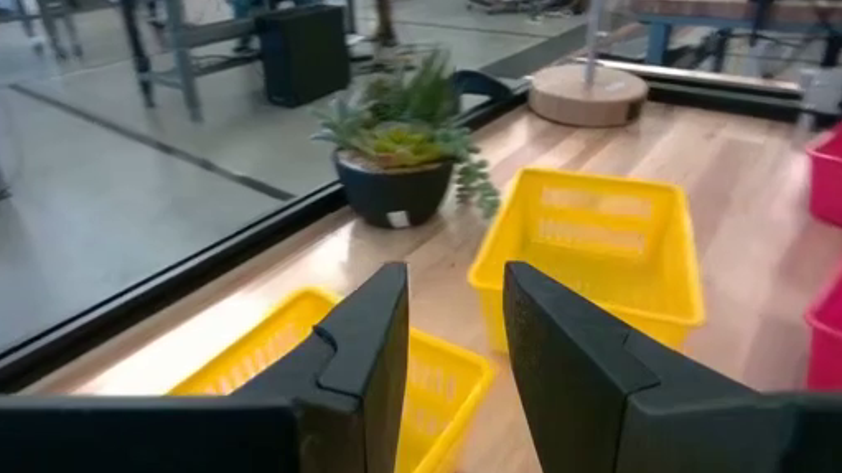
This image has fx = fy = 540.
Which direction, left or right, aligns the end effector with the small green plant at (x=394, y=126)?
Answer: left
find the forward offset of the small green plant at (x=394, y=126) from the fingertips along the gripper's pointing direction
(Unit: centimetres)
Answer: 32.8
How much further along its pointing direction must the tool tip go to reach the level of the yellow basket at (x=449, y=373) (centimetres)?
Answer: 9.8
image from the wrist: is it up or down to get on the yellow basket at (x=449, y=373)
Answer: down
